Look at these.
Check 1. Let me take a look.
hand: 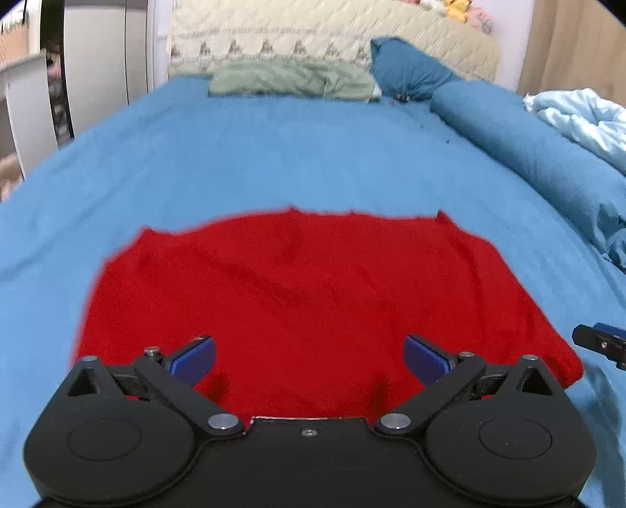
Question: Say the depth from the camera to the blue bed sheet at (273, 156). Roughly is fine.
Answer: roughly 48cm

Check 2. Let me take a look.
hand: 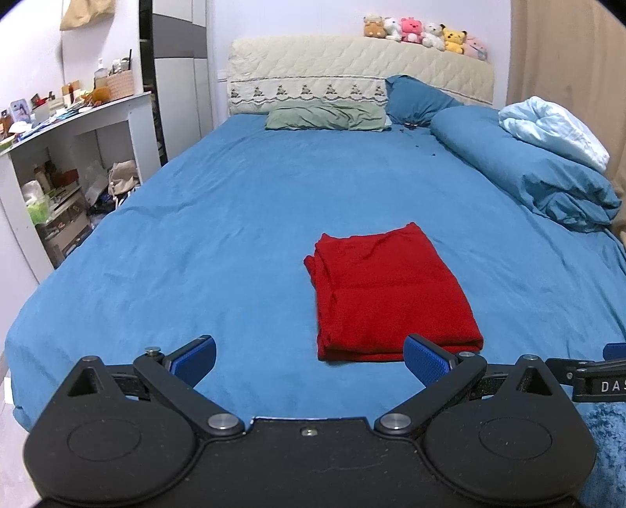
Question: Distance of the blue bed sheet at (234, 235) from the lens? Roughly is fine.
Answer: roughly 57cm

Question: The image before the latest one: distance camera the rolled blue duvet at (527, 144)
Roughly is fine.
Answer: roughly 51cm

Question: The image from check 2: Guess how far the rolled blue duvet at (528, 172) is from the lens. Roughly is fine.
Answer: roughly 62cm

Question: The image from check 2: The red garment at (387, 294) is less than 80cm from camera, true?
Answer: yes

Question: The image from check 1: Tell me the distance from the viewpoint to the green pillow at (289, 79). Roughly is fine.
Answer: roughly 88cm

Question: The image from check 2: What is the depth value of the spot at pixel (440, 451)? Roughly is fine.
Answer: roughly 5cm

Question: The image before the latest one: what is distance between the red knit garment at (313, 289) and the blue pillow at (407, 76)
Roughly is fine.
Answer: roughly 125cm

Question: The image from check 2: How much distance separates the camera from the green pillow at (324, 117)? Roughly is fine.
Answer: roughly 131cm

